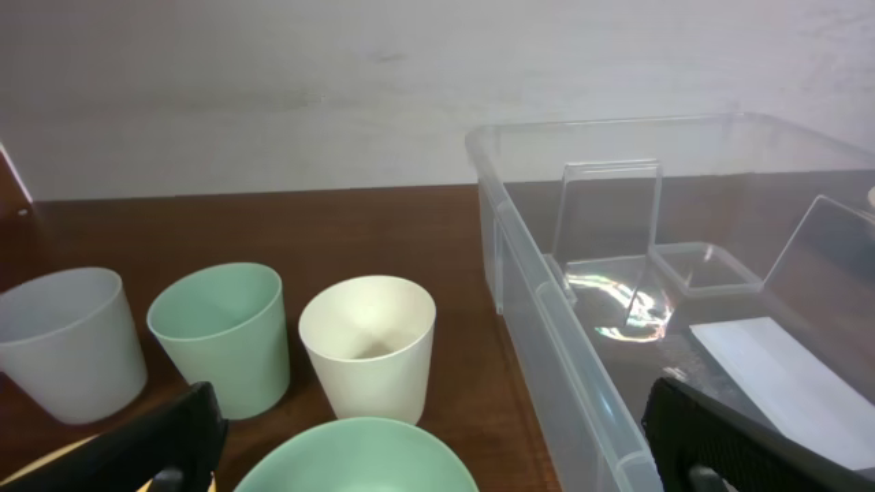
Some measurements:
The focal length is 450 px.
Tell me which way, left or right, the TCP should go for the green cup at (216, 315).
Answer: left
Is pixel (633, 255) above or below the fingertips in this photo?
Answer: above
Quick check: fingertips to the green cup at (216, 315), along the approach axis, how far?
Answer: 18.8 cm
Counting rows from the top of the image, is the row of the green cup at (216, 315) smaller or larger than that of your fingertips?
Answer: smaller
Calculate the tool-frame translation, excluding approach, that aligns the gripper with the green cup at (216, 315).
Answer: left by 15.6 cm, down by 10.8 cm
